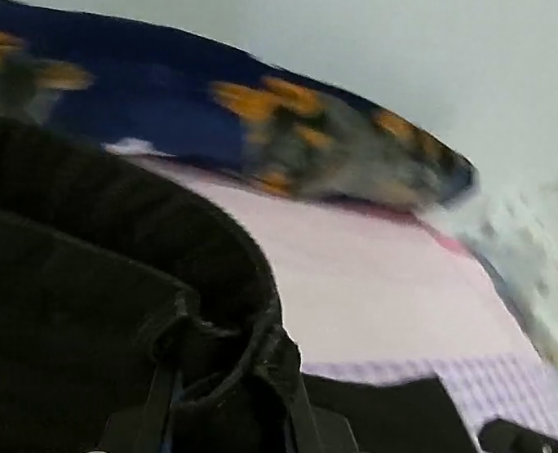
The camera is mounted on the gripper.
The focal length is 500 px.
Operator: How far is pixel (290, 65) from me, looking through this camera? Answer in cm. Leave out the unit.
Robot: 64.0
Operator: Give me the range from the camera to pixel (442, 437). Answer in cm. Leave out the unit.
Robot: 38.1
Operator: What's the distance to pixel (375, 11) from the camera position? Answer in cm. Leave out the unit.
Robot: 62.9
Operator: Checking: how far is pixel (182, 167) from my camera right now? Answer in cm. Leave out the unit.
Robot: 52.6
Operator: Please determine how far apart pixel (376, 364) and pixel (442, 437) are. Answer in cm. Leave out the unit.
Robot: 9.4
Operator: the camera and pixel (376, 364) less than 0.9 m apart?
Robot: Yes.
